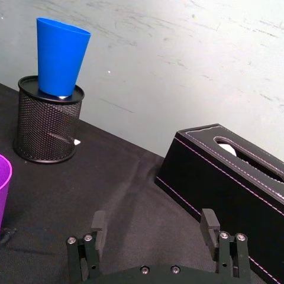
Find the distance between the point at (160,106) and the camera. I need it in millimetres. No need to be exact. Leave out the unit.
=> 686
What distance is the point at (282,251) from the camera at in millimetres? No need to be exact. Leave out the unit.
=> 252
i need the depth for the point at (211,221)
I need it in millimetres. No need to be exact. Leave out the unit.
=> 151
